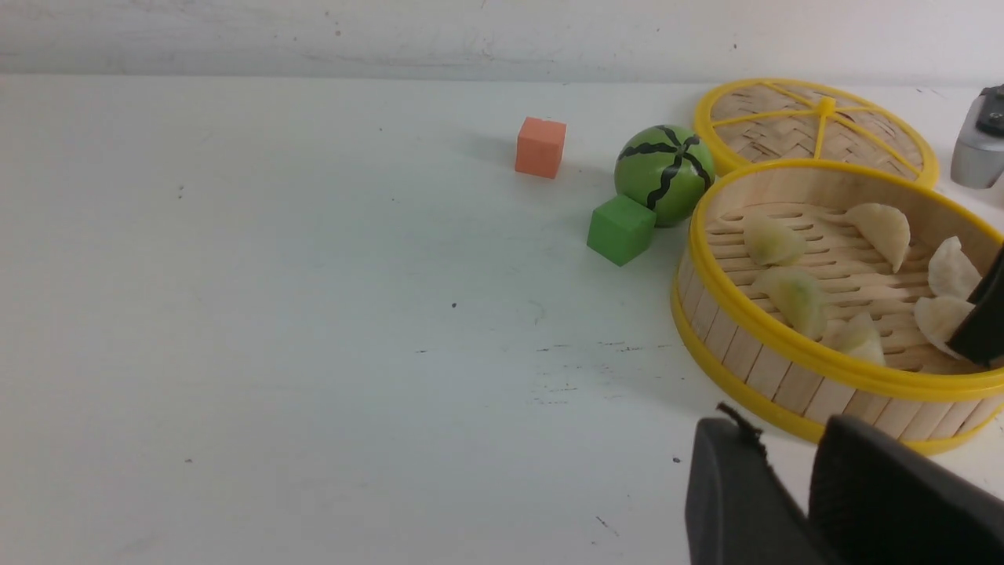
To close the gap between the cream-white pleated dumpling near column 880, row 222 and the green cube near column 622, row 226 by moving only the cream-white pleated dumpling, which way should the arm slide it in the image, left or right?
Left
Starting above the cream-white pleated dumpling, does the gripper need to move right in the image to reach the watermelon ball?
No
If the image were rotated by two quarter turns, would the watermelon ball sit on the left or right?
Left
